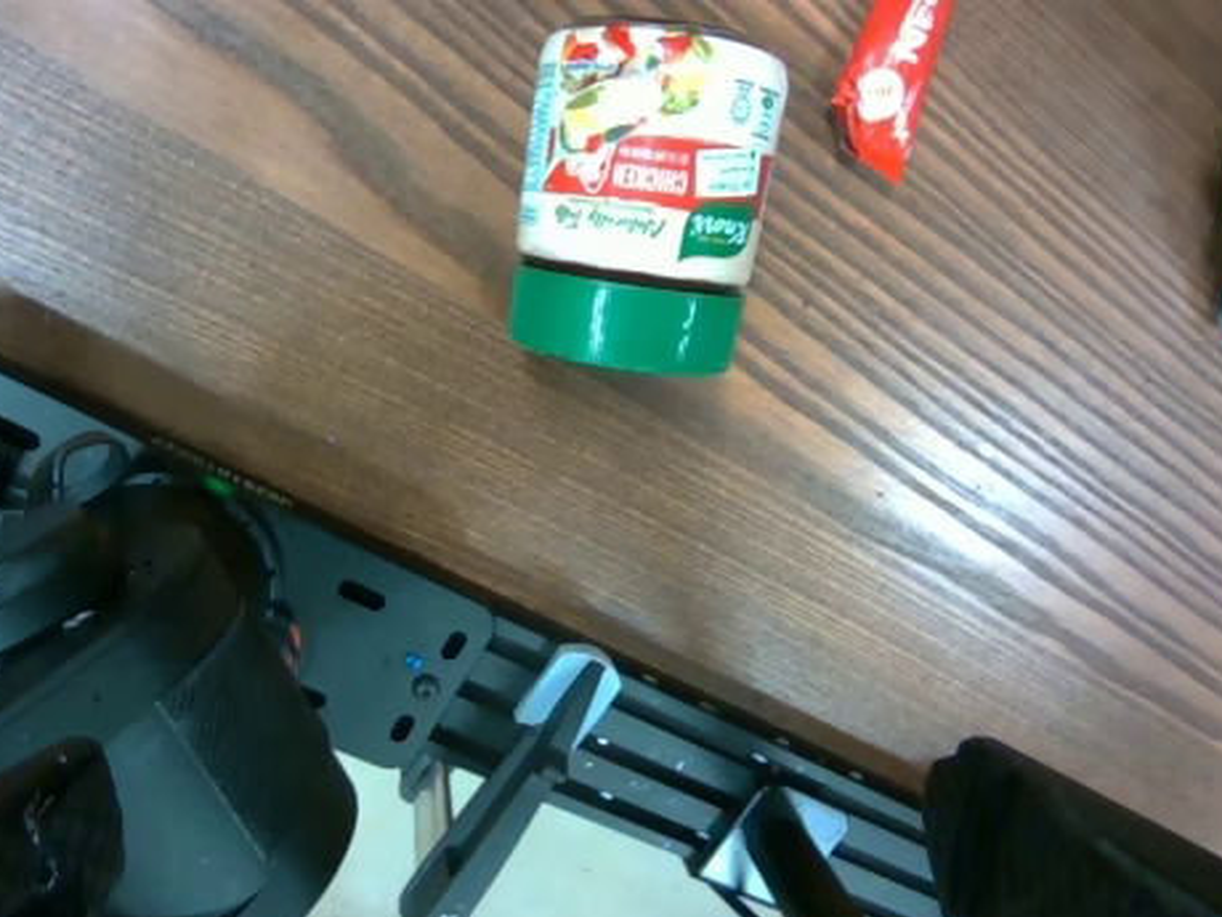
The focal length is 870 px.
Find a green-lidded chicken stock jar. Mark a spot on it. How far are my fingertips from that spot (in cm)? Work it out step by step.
Where the fingertips would meet: pixel (529, 784), depth ~ 9.5 cm
Green-lidded chicken stock jar: pixel (660, 97), depth ~ 20.7 cm
Ahead = object depth - fingertip depth = 20.7 - 9.5 = 11.2 cm
Right of the fingertips ~ 3.0 cm
Down from the fingertips ~ -12.6 cm
Total distance = sqrt(ahead**2 + right**2 + down**2) = sqrt(11.2**2 + 3.0**2 + (-12.6)**2) = 17.1 cm
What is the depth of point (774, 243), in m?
0.29
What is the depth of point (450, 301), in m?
0.28
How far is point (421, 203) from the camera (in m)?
0.27
